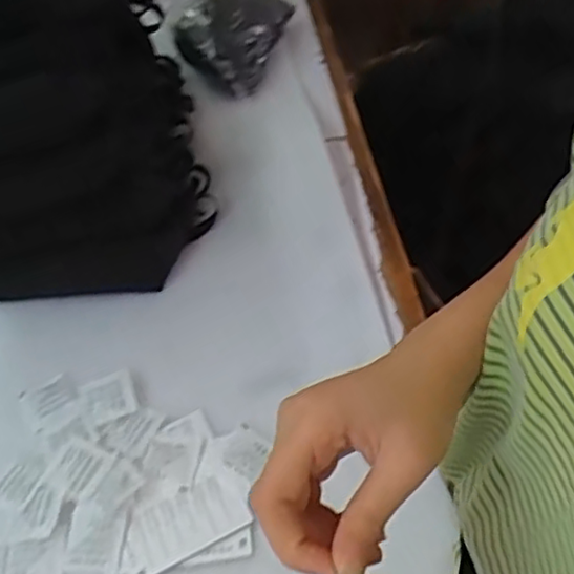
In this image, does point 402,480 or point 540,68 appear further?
point 540,68

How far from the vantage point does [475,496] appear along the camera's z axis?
38.7 cm

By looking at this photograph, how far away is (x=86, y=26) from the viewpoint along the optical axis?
0.559 metres

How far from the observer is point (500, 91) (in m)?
1.085

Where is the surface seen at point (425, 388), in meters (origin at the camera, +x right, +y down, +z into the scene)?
(0.062, 0.045, 0.313)

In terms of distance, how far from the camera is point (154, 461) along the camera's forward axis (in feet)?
1.708

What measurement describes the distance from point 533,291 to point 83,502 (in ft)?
1.161

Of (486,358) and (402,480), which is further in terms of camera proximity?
(486,358)

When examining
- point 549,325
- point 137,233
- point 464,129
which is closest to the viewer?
point 549,325

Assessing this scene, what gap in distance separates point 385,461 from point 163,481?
0.255m

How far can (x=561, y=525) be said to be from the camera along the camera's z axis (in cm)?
29.5

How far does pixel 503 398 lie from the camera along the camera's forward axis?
14.11 inches

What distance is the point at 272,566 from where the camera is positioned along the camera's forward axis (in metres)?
0.469

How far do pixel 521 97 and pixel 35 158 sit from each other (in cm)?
83.7

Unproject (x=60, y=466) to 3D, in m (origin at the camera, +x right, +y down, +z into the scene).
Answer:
(-0.164, 0.130, 0.517)

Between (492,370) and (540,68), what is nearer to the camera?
(492,370)

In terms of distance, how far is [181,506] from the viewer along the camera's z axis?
0.502 meters

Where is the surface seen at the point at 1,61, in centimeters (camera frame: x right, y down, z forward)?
(-22.6, -17.9, 56.3)

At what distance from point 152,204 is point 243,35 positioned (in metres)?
0.264

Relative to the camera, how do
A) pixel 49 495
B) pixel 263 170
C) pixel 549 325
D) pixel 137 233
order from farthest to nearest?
pixel 263 170 → pixel 137 233 → pixel 49 495 → pixel 549 325

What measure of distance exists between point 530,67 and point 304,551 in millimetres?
1009

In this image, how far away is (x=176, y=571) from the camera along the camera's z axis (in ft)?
1.556

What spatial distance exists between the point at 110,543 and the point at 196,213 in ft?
0.959
